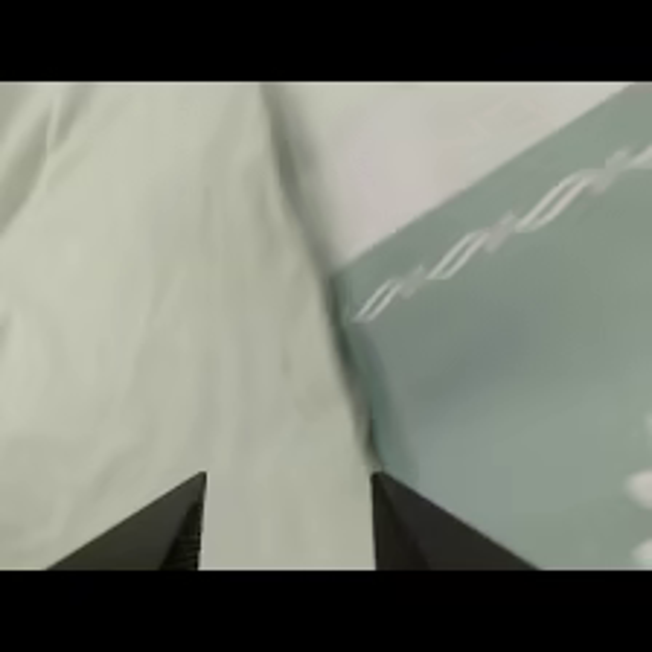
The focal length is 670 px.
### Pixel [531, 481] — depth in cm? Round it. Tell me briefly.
From the viewpoint of this photo, pixel [531, 481] is 23cm away.

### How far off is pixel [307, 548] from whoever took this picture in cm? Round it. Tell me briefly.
The z-distance from the camera to pixel [307, 548] is 31cm.

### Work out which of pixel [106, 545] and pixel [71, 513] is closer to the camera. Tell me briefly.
Of pixel [106, 545] and pixel [71, 513], the shallower in depth is pixel [106, 545].

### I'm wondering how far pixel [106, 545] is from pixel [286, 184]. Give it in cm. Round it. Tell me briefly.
A straight line from pixel [286, 184] to pixel [106, 545] would be 18cm long.

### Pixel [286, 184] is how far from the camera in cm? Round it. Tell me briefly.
Relative to the camera, pixel [286, 184] sits at a depth of 28cm.

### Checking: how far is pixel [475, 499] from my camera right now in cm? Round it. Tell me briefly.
The range from the camera to pixel [475, 499] is 24cm.

